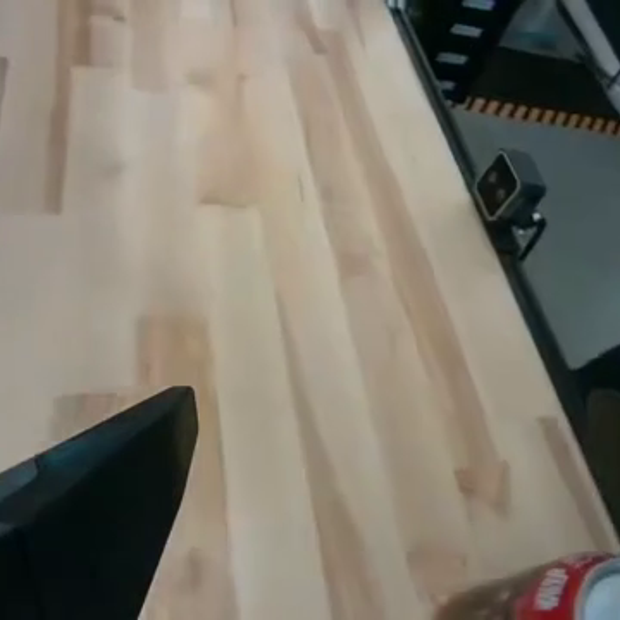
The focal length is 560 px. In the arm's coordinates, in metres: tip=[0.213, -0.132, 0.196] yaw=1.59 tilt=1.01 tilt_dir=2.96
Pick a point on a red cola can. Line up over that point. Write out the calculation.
Red cola can: at (596, 586)
Going straight down, the gripper lands at: (236, 594)
Gap right in the image ≈ 0.107 m
Gap up in the image ≈ -0.012 m
Image right, in the arm's axes = (cos(yaw), sin(yaw)) = (cos(1.59), sin(1.59)) = (-0.019, 1.000)
Image up, in the arm's axes = (-sin(yaw), cos(yaw)) = (-1.000, -0.019)
Move = gap right × image right + gap up × image up = 0.107 × (-0.019, 1.000) + (-0.012) × (-1.000, -0.019) = (0.010, 0.107) m
New position = tip + move = (0.213, -0.132) + (0.010, 0.107) = (0.223, -0.025) m
Length of the move = √(0.010² + 0.107²) = 0.107 m
Lined up before the move (within 0.02 m)? 0.107 ≥ 0.02, so no
